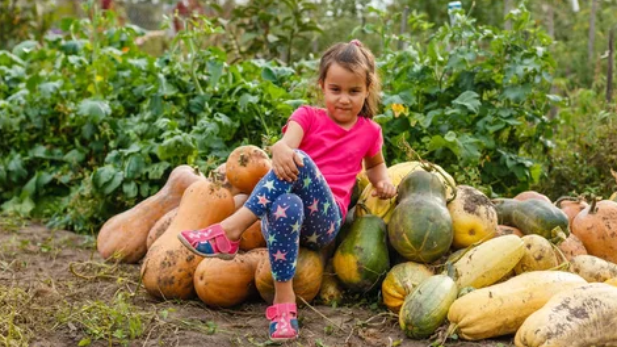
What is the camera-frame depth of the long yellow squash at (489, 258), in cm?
343.4
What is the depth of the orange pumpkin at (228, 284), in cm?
372.3
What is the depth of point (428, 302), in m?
3.248
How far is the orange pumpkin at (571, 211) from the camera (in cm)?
432.0
